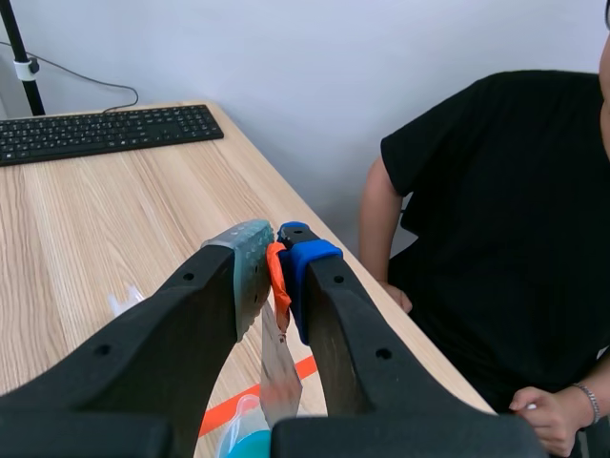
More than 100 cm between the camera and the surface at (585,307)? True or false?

false

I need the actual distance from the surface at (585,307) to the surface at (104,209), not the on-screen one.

~74.8 cm

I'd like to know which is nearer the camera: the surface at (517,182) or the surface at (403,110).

the surface at (517,182)

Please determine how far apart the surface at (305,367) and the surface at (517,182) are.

~42.1 cm

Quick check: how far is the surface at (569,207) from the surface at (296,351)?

~43.9 cm

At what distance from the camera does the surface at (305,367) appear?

~44.9 cm

